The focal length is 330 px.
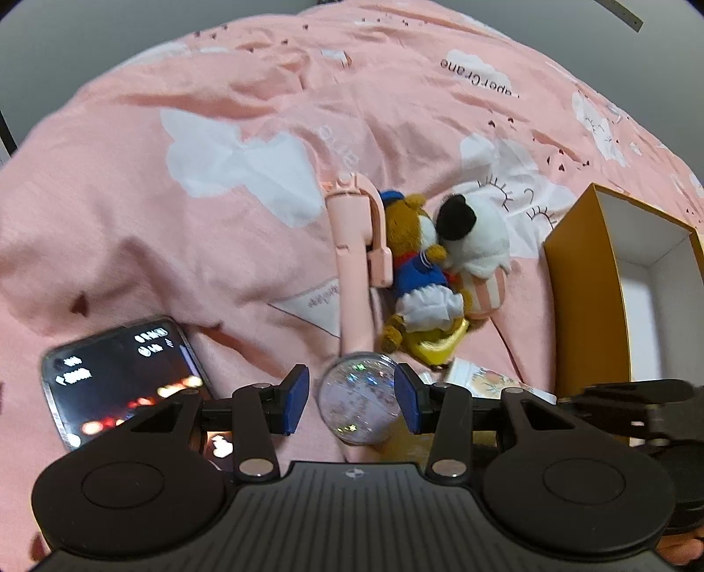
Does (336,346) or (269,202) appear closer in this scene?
(269,202)

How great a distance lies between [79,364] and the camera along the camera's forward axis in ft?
0.318

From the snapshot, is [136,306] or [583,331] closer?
[136,306]

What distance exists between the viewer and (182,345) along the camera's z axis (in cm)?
13.3

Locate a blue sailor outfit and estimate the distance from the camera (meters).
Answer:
(418, 260), 0.248 meters

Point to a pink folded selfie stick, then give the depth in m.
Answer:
(354, 264), 0.247 m

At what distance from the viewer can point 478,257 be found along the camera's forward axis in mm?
261

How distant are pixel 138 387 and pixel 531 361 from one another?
0.315 m

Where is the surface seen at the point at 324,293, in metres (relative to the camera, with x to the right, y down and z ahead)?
(-0.020, -0.001, 0.220)

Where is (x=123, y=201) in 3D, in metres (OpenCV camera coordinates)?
(-0.106, -0.043, 0.120)

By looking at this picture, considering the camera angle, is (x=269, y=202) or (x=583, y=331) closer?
(x=269, y=202)

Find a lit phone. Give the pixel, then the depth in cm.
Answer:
[123,374], 10.9 cm

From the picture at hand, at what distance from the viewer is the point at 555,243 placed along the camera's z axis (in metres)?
0.330

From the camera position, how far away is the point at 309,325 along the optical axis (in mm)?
211

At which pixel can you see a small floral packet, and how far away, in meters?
(484,379), 0.255 meters

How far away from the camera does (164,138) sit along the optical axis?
17.2cm

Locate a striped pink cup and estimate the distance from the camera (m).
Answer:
(475,247), 0.257 m

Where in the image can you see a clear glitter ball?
(360, 398)

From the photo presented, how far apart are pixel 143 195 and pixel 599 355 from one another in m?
0.348

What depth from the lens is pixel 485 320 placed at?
0.305 m

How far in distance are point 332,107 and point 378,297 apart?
0.622ft

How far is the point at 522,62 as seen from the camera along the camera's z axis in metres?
0.523

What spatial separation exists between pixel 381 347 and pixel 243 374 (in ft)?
0.387
